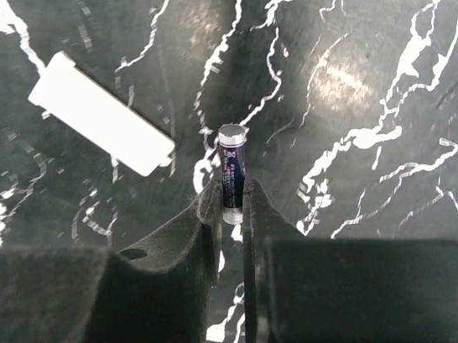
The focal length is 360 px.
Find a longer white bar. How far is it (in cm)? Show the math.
Position in the image: (66, 93)
Edges: (44, 75), (166, 157)
Size in pixels = √((166 - 44)² + (157 - 75)²) = 147 px
Real size ≈ 6.2 cm
Depth = focal length · real size / size in pixels = 360 · 6.2 / 147 = 15.2 cm
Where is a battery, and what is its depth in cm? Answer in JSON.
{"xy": [231, 132], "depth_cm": 13.4}
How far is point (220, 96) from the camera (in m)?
0.154
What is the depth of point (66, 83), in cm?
15.4
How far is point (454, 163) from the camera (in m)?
0.164
